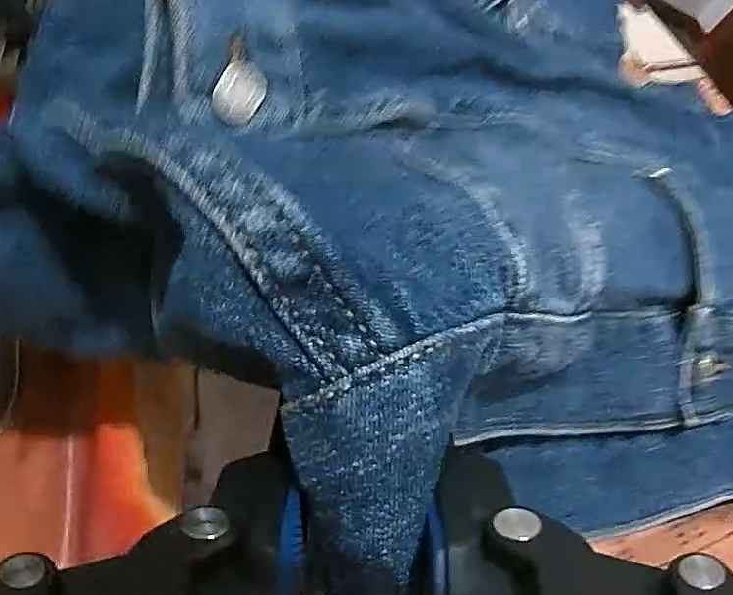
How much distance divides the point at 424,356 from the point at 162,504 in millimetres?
152

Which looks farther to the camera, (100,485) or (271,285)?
(100,485)

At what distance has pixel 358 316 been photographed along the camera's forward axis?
0.300 ft

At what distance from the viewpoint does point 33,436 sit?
20.0cm

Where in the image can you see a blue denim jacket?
[363,135]

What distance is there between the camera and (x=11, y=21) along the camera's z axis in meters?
0.168

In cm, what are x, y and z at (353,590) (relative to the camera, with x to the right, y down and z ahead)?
(-0.2, 4.9, 9.3)

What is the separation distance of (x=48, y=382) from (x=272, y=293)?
0.165m

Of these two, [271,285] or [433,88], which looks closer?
[271,285]

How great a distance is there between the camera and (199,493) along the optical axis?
0.662ft

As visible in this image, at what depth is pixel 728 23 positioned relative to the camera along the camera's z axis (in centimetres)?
182.3

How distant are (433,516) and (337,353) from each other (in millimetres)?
29

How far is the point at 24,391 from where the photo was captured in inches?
8.02

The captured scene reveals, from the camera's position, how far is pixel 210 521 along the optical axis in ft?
0.260

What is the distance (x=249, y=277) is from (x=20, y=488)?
0.164m

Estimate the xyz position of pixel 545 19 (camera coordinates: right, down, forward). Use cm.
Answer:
(11.3, -17.3, 33.9)

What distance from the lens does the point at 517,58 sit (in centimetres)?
28.2

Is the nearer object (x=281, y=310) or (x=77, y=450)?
(x=281, y=310)
